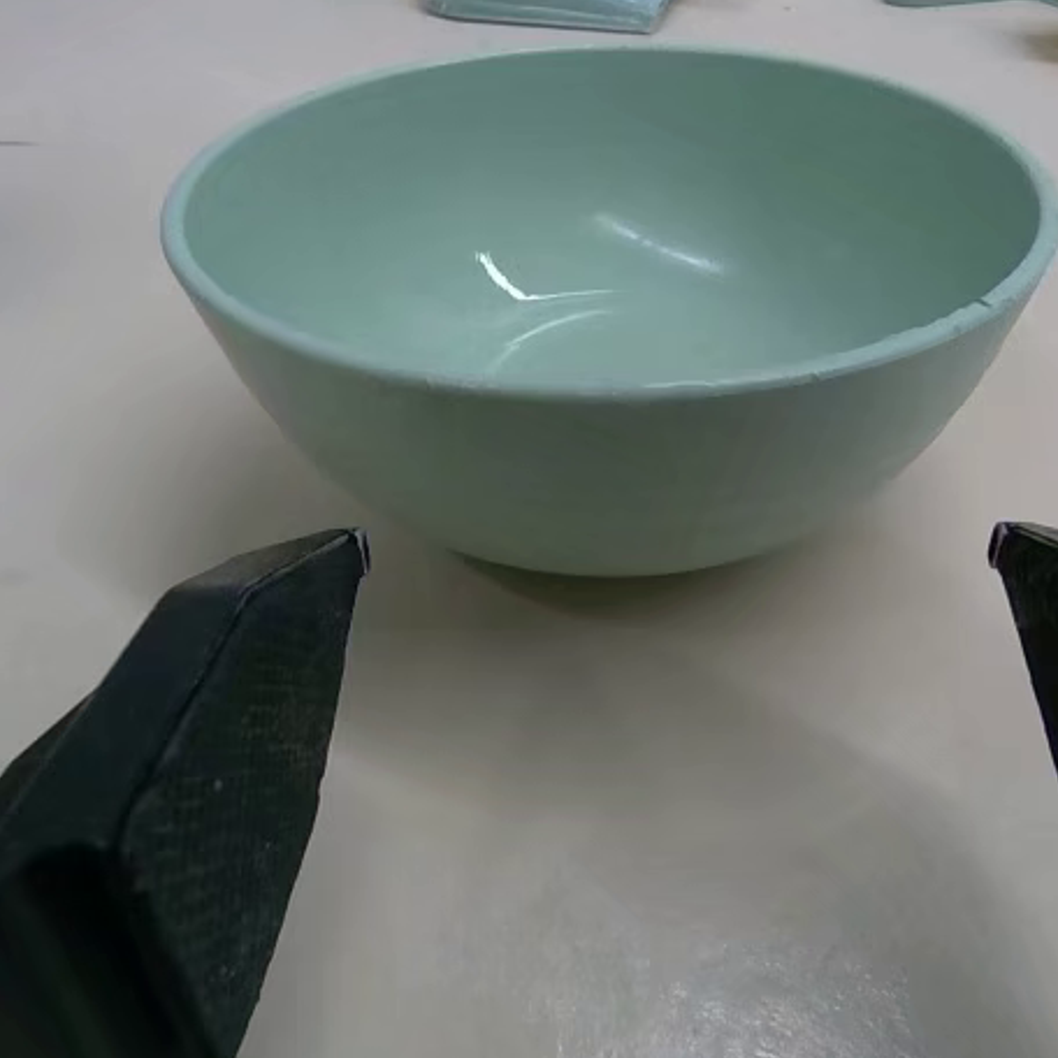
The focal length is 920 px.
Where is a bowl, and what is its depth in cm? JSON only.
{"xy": [604, 309], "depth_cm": 20.0}
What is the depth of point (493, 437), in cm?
9.9
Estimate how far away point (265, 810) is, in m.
0.07
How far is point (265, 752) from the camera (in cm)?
7.3
